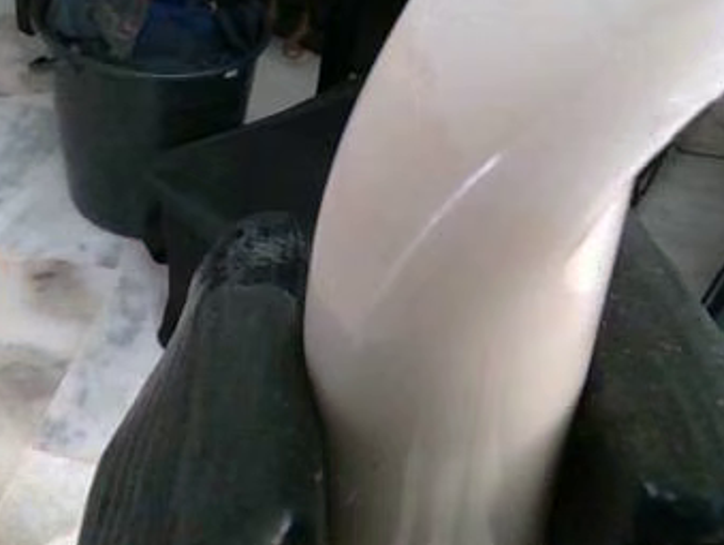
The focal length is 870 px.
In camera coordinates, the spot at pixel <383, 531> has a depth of 6.8 centimetres.
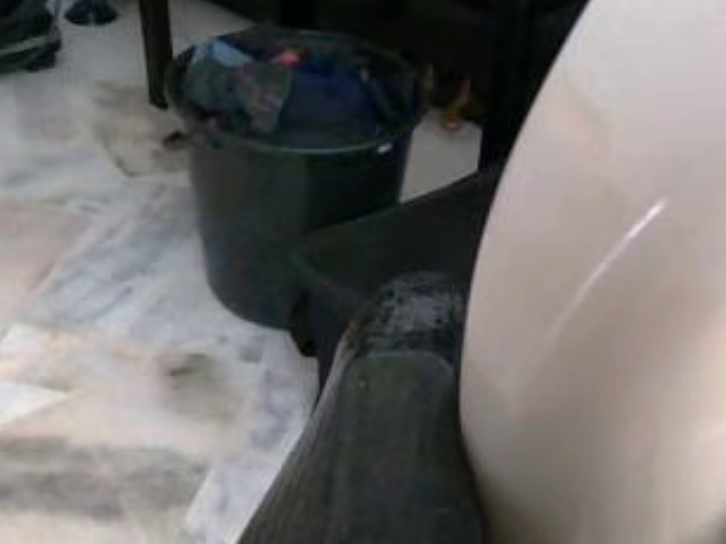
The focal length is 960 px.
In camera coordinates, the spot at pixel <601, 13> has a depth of 7.9 centimetres.
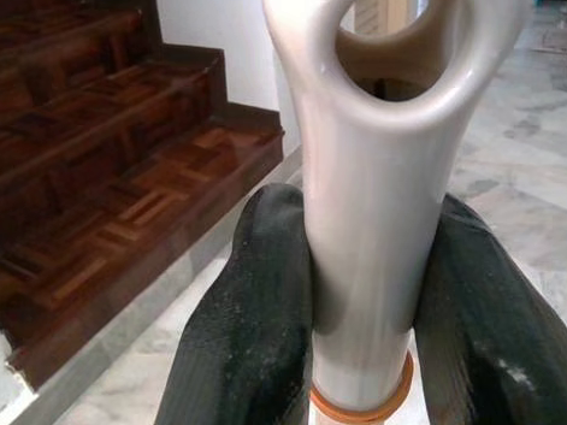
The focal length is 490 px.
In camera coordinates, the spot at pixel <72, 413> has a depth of 92.4 centimetres.
